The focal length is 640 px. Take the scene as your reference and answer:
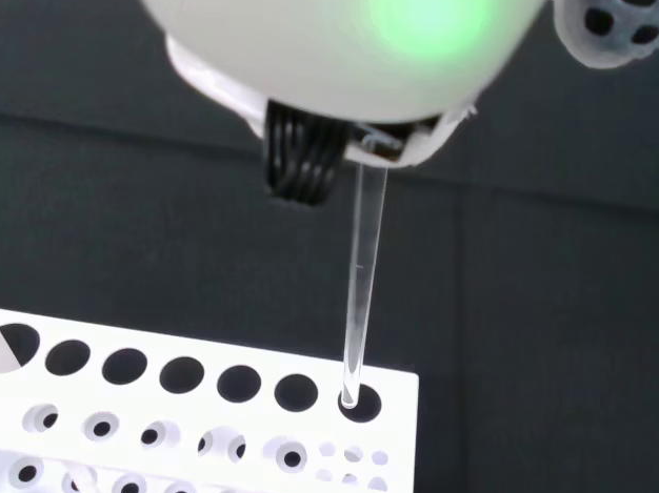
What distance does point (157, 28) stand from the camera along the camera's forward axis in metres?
0.672

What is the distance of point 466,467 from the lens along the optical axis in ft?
1.287

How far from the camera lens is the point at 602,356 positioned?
449mm

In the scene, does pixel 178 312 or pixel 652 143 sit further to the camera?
pixel 652 143

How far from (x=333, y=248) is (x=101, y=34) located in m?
0.356

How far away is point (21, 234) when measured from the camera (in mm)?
483

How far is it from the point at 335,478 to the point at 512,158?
0.374 meters

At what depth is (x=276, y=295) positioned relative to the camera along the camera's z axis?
1.522 feet

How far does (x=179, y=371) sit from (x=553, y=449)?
24.3 centimetres

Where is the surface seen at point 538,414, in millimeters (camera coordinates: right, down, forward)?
(135, 109, 418)

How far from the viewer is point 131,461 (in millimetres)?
294

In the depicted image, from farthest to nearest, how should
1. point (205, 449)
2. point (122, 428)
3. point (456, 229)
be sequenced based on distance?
point (456, 229) > point (205, 449) > point (122, 428)

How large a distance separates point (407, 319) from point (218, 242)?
15.5cm

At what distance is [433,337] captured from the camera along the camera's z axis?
450 mm

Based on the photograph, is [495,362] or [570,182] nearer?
[495,362]

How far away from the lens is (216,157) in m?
0.553

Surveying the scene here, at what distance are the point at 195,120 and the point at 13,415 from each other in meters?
0.339

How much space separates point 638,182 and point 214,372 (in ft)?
1.394

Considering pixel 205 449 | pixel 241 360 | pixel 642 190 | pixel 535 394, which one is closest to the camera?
pixel 241 360

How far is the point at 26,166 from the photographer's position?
52.9 centimetres

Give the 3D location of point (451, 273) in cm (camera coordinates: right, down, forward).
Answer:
(9.2, 2.1, 48.7)

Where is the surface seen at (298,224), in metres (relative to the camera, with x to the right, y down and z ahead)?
(-0.025, -0.018, 0.509)

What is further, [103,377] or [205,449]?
[205,449]
